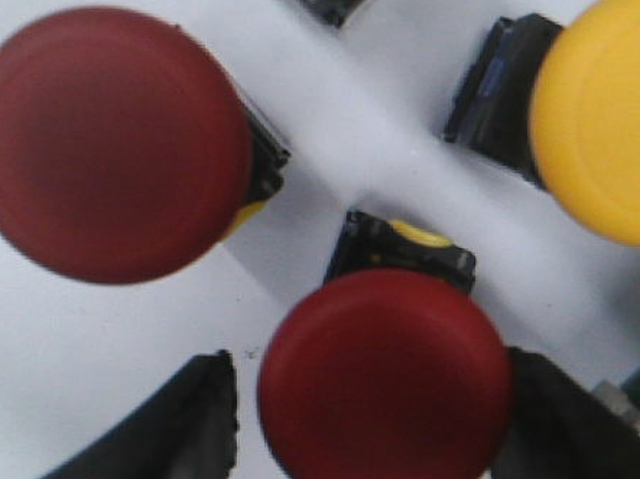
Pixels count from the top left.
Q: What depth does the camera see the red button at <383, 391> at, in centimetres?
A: 10.4 cm
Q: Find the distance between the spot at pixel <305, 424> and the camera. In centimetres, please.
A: 10.5 cm
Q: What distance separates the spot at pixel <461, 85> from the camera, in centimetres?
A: 17.1 cm
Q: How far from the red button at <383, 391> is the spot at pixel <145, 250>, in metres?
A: 0.040 m
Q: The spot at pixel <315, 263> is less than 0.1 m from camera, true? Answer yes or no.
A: No
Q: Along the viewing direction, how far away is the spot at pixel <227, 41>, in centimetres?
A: 16.9 cm
